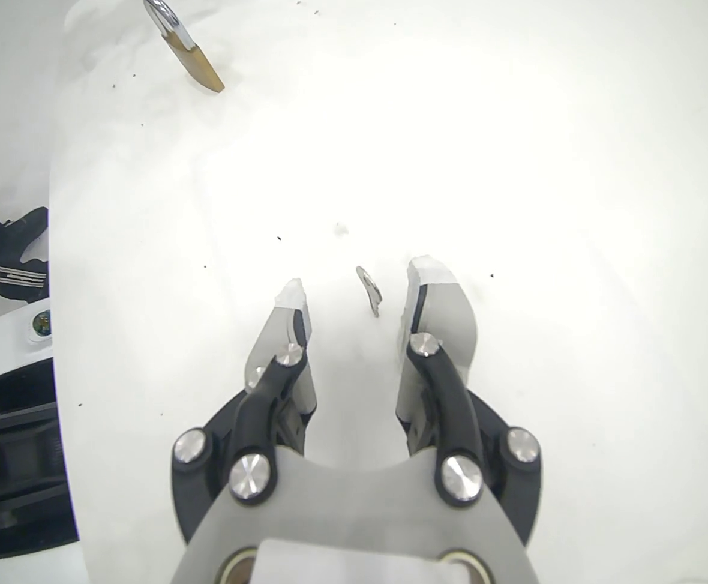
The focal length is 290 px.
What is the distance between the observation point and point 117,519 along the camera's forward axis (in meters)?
0.144

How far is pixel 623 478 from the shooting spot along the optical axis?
0.119 m

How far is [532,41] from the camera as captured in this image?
0.181 m

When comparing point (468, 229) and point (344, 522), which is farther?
point (468, 229)

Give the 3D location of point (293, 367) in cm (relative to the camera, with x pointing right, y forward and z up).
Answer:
(-1.7, 8.4, -2.2)

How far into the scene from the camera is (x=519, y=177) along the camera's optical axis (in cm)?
15.7

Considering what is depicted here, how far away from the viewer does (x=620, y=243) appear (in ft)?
0.466

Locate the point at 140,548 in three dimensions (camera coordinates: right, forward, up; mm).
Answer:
(-111, 139, -134)

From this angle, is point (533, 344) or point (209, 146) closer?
point (533, 344)

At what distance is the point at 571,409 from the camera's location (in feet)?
0.419

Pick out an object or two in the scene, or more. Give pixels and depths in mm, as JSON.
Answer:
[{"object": "key", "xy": [370, 293], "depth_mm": 151}]

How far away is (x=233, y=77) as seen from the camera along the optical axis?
8.14 inches

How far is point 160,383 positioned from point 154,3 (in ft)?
0.758

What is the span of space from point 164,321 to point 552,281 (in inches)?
8.36

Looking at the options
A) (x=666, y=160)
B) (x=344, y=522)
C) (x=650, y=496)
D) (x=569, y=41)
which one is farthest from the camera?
(x=569, y=41)

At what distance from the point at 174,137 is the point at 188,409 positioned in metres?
0.188

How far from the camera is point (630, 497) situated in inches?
4.59

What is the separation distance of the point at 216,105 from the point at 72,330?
0.184m
